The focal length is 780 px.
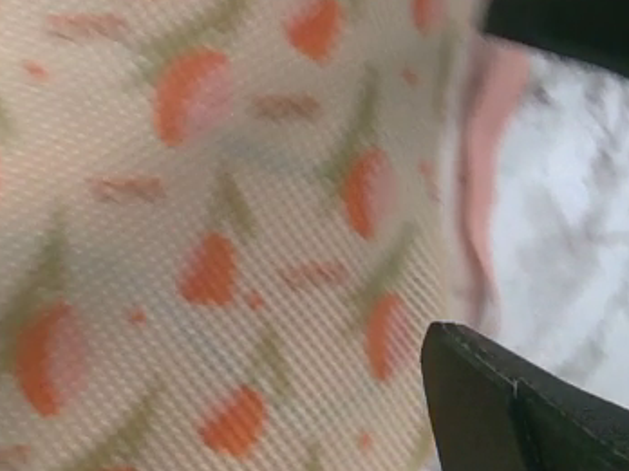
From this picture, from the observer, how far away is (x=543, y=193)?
1.145 feet

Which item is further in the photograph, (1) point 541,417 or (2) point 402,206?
(2) point 402,206

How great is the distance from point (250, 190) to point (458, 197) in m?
0.118

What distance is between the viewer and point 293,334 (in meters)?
0.233

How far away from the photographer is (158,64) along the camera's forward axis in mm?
218

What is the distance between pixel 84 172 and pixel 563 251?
225 millimetres

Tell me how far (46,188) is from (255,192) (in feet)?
0.208

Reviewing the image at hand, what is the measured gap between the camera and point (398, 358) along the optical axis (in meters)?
0.255

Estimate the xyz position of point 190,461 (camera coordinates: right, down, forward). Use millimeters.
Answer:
(-34, 62, 213)

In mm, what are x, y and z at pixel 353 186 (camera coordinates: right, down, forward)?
(11, -15, 250)

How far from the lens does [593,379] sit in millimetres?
360

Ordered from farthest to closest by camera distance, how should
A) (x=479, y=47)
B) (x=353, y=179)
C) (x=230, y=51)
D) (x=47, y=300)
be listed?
(x=479, y=47) → (x=353, y=179) → (x=230, y=51) → (x=47, y=300)

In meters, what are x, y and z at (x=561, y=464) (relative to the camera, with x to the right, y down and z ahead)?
(0.029, 0.027, 0.096)

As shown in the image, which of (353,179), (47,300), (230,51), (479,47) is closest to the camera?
(47,300)

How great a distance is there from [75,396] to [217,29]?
109mm

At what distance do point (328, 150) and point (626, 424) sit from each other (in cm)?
15.8

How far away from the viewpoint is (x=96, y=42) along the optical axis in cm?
21.1

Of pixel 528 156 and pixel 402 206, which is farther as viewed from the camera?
pixel 528 156

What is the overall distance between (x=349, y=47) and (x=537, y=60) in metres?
0.139

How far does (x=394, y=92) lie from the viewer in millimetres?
257

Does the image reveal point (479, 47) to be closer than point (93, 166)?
No

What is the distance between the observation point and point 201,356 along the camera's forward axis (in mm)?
219

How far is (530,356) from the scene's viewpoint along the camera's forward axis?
34.2 centimetres
